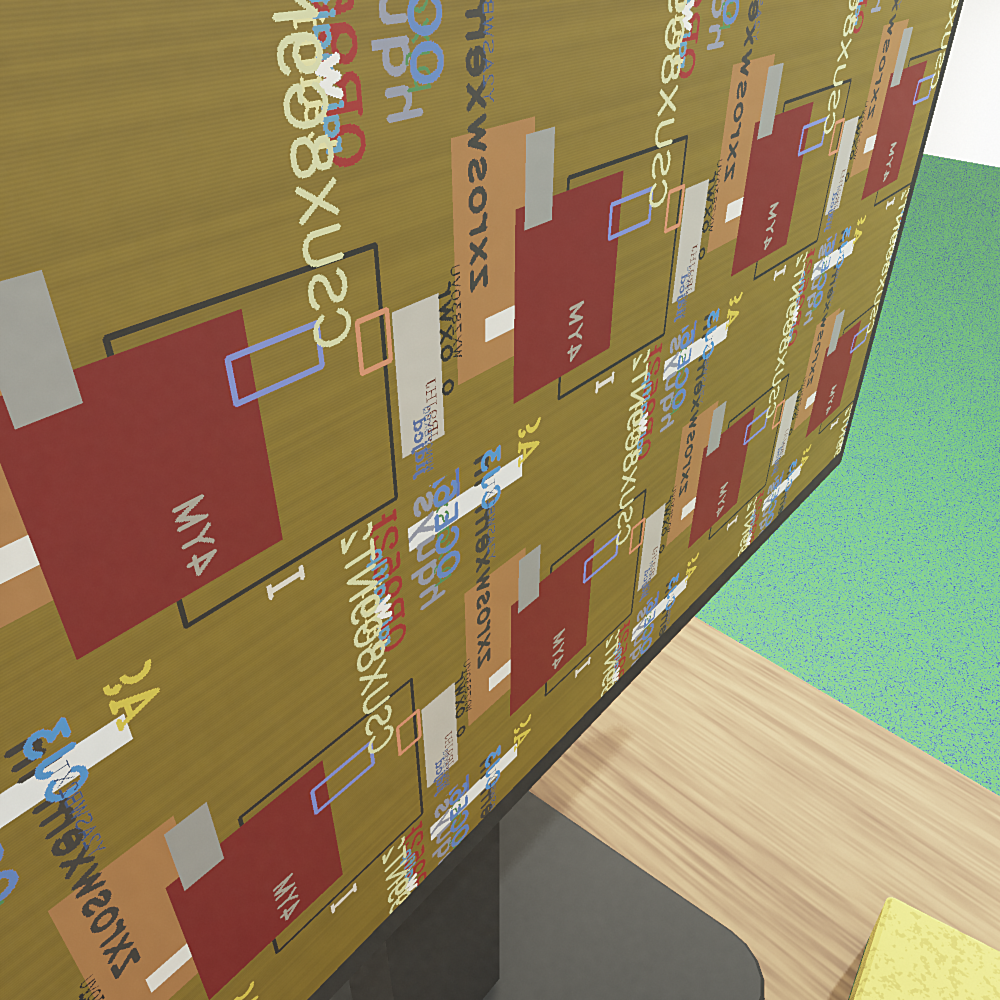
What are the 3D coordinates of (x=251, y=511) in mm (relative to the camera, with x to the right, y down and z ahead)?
(-42, 2, 146)

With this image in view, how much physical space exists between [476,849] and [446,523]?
15.5 cm

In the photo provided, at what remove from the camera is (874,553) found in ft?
5.46

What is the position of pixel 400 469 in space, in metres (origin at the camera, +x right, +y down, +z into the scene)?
(-0.020, -0.006, 0.173)

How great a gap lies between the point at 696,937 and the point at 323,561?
0.30 meters

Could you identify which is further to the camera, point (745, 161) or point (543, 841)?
point (543, 841)

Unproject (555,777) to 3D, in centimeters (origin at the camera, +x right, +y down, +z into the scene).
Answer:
(2.9, 14.7, 46.0)

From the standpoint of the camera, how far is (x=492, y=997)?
35.9 cm

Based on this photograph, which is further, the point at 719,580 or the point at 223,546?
the point at 719,580

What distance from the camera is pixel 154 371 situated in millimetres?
122

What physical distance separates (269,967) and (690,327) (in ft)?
0.65

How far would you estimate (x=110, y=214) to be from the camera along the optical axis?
10.9 cm

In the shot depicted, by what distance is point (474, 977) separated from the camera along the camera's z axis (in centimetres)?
34.1

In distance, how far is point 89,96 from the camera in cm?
10.2

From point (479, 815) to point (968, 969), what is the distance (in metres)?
0.23

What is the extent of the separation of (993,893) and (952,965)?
82 millimetres

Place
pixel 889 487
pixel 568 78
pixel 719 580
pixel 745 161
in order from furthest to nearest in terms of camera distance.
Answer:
pixel 889 487 > pixel 719 580 > pixel 745 161 > pixel 568 78

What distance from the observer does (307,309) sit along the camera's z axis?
0.14 meters

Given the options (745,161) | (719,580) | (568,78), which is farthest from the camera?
(719,580)

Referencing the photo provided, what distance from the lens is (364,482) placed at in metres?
0.17

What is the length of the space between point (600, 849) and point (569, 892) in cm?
2.7

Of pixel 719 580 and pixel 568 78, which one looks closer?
pixel 568 78

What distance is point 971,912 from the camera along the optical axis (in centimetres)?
39.9
